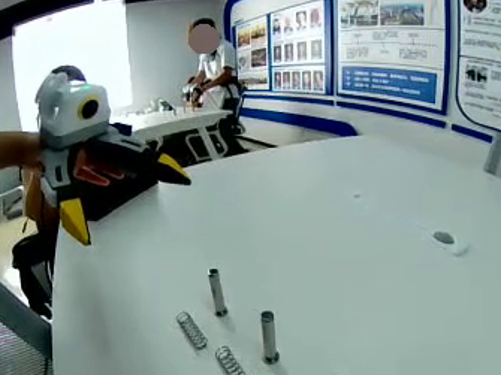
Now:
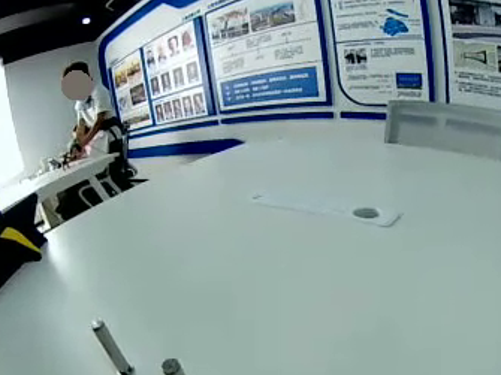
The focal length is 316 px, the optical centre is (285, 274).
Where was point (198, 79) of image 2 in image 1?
[320, 58]
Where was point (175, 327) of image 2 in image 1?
[268, 289]
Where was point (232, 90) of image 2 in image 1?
[352, 76]
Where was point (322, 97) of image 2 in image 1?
[437, 105]
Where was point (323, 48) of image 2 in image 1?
[447, 58]
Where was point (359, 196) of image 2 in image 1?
[444, 220]
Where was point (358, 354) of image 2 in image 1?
[398, 349]
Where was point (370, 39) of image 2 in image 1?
[493, 60]
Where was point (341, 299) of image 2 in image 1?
[400, 304]
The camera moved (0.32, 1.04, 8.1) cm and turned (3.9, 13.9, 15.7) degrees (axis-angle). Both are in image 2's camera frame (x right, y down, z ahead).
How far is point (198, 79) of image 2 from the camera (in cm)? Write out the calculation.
In image 1: (320, 58)
Lens distortion: too large to triangulate
Estimated depth ≈ 260.0 cm
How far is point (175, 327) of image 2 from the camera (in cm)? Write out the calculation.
In image 1: (268, 289)
Lens distortion: too large to triangulate
Estimated depth ≈ 29.0 cm
